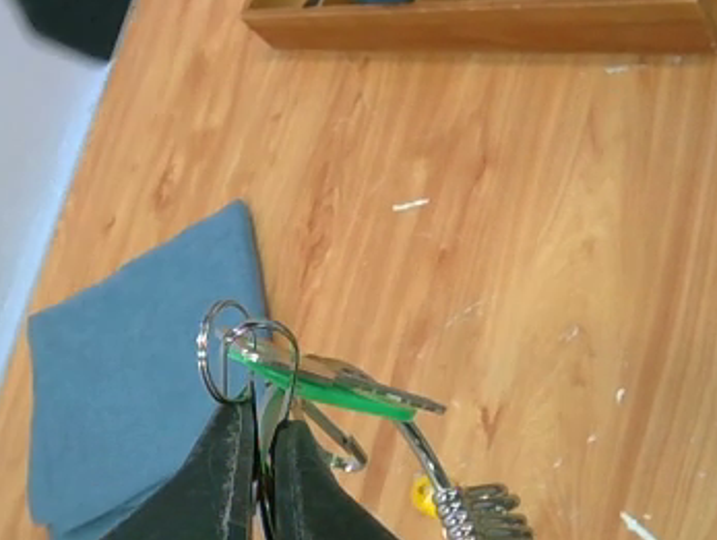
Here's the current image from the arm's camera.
Prompt: Could you figure out which of the surface at (89, 522) and the surface at (556, 418) is farther away?
1: the surface at (89, 522)
2: the surface at (556, 418)
Response: 1

Prompt: For the log: distance between the wooden tray seen at (484, 25) and the surface at (89, 522)?
1: 253 mm
2: 442 mm
Response: 2

Prompt: what depth is the wooden tray seen at (484, 25) at
1: 792 mm
2: 520 mm
3: 1205 mm
4: 1835 mm
Response: 2

Prompt: Give me the depth of the surface at (519, 274).
1: 475 mm
2: 786 mm
3: 1300 mm
4: 2150 mm
Response: 1

